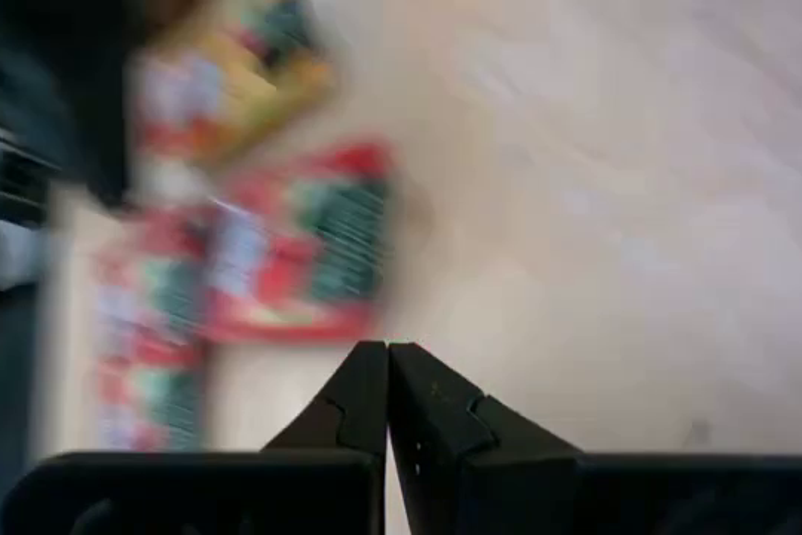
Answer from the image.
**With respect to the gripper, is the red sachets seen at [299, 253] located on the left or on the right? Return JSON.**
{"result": "left"}

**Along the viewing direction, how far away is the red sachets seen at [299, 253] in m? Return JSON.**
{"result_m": 0.161}

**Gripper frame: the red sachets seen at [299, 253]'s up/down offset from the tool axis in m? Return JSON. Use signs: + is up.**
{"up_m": 0.004}

